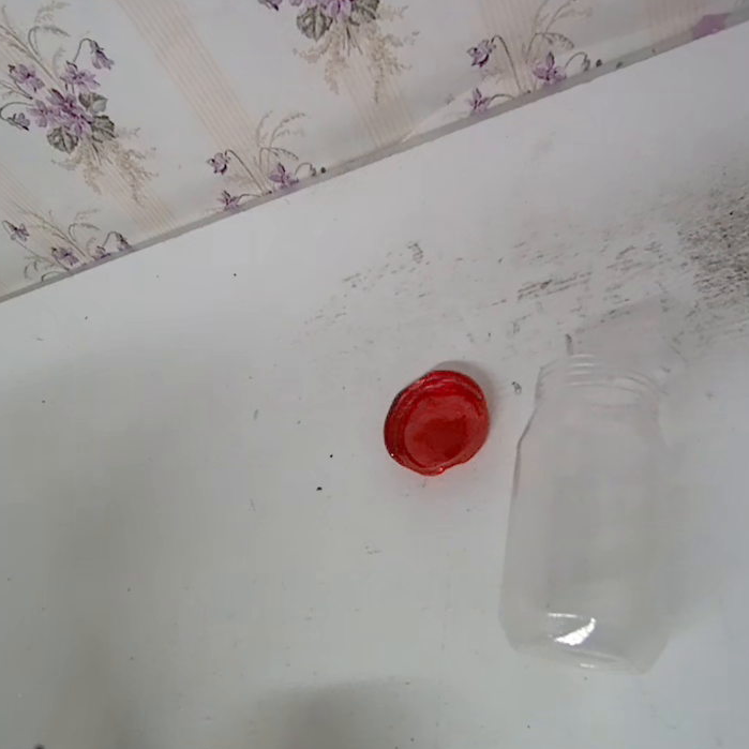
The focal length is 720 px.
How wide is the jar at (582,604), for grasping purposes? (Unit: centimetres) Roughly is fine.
7 centimetres.

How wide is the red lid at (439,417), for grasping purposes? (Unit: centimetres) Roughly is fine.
7 centimetres.

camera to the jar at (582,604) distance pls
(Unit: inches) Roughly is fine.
14 inches.

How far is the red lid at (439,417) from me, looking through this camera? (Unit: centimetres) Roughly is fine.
44 centimetres.

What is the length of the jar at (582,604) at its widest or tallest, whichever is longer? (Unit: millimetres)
156 millimetres.

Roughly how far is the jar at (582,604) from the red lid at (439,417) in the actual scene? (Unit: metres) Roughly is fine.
0.13 metres.

